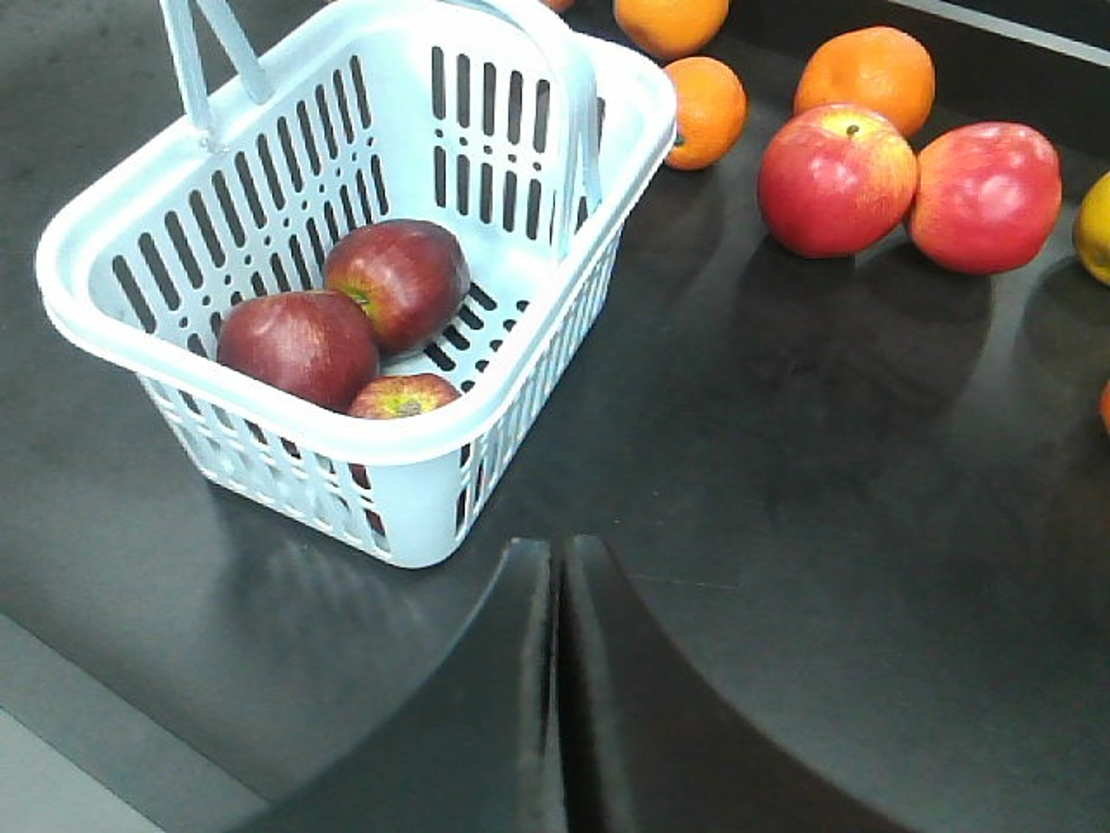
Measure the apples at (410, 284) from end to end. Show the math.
True span ≈ 6.9 cm
Edge pixels: (360, 227), (444, 324)
Apparent span = √((444 − 360)² + (324 − 227)²) = 128 px
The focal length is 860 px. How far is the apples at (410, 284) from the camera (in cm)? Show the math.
Distance from the camera = focal length × true span / apparent span = 860 × 6.9 / 128 = 46.4 cm
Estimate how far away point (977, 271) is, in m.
0.545
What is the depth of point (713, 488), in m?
0.471
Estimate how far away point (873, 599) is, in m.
0.437
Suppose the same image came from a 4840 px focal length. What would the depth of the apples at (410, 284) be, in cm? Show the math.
Distance from the camera = focal length × true span / apparent span = 4840 × 6.9 / 128 = 260.9 cm
